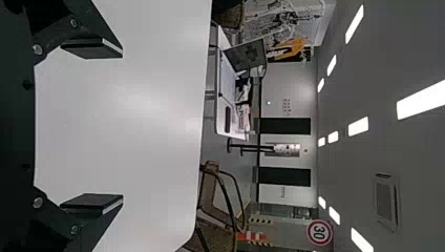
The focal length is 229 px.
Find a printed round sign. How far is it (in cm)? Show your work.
Position in the image: (319, 232)
Opposite edges: (307, 232), (332, 232)
Apparent size = 332 - 307 = 25 px
Real size ≈ 44.2 cm
Depth = focal length × real size / apparent size = 229 × 44.2 / 25 = 404.9 cm
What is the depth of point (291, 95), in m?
9.520
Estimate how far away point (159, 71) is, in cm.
44.7
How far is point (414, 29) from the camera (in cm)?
300.4
